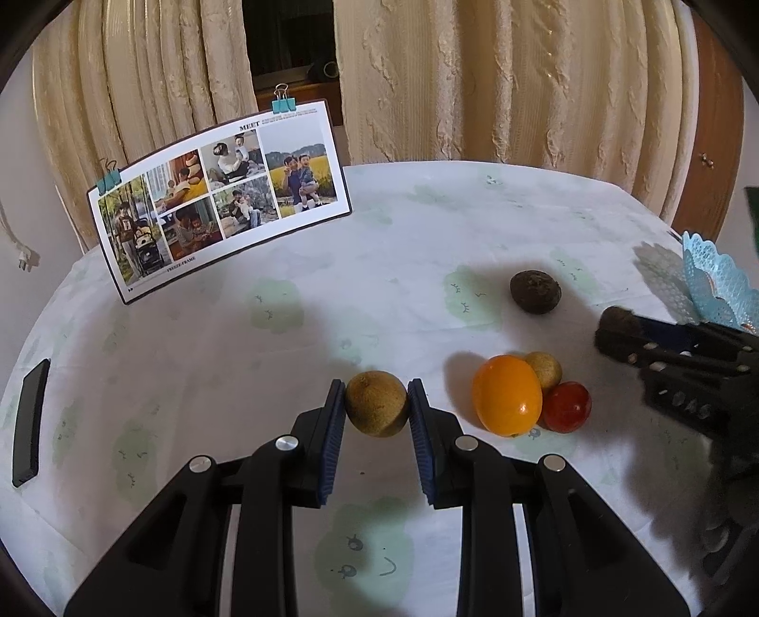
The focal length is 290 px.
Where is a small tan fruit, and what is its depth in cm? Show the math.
Location: (375, 395)
Opposite edges: (376, 370), (376, 436)
Span in pixels = 436 - 370 = 66 px
Real span ≈ 2.6 cm
Distance = focal length * real span / span in pixels = 290 * 2.6 / 66 = 11.4 cm
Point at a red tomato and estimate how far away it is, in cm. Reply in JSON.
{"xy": [568, 403], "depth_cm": 12.5}
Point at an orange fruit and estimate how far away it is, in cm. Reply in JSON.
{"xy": [507, 397], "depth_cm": 12.5}
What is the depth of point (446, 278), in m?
0.23
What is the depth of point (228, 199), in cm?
26.3
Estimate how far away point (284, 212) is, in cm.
29.6
